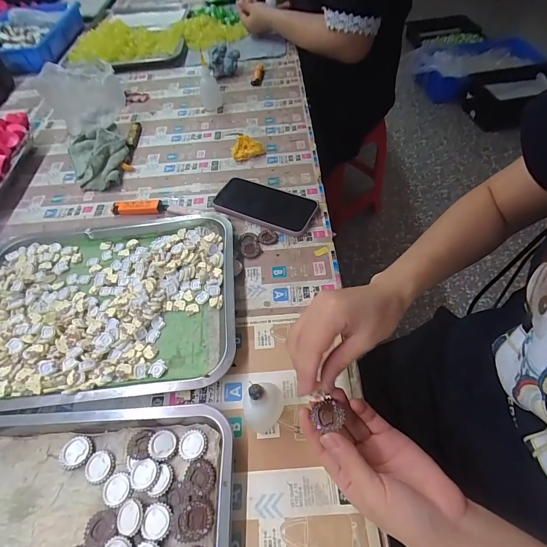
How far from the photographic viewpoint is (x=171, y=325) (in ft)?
1.331

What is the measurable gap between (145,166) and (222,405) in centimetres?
47.4

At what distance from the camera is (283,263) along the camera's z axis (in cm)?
45.6

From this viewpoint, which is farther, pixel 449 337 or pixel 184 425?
pixel 449 337

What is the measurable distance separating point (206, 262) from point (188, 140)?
13.50 inches

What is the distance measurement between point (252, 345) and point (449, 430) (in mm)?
333

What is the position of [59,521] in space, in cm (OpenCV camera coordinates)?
(-20.0, 23.2, 30.0)

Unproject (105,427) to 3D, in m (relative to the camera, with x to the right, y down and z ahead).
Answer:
(-0.177, 0.162, 0.338)

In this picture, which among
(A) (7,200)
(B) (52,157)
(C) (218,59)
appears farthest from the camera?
(C) (218,59)

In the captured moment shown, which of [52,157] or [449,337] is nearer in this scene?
[449,337]

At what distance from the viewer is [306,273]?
441 millimetres

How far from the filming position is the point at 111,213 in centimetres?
53.9

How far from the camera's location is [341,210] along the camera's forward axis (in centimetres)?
136.3

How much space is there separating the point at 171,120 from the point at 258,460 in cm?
68.7

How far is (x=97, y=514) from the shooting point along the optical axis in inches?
11.72

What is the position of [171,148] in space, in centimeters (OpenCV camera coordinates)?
(-20.5, -25.1, 64.4)

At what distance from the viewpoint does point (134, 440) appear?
12.82 inches

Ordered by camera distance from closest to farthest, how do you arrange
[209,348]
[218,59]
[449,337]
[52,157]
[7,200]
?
[209,348]
[449,337]
[7,200]
[52,157]
[218,59]

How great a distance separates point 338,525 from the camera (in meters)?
0.282

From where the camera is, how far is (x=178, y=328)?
402 mm

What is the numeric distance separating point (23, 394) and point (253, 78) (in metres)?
0.779

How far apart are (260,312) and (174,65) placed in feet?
2.655

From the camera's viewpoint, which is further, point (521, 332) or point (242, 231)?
point (242, 231)
